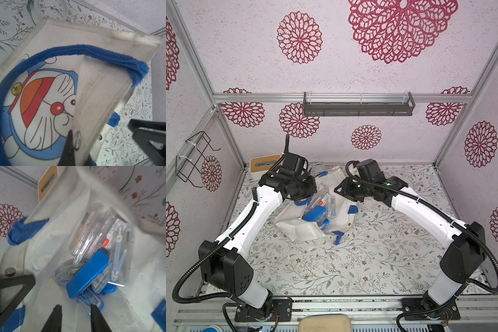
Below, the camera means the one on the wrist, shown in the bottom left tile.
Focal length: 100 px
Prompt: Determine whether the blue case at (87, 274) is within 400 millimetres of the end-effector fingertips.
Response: Yes.

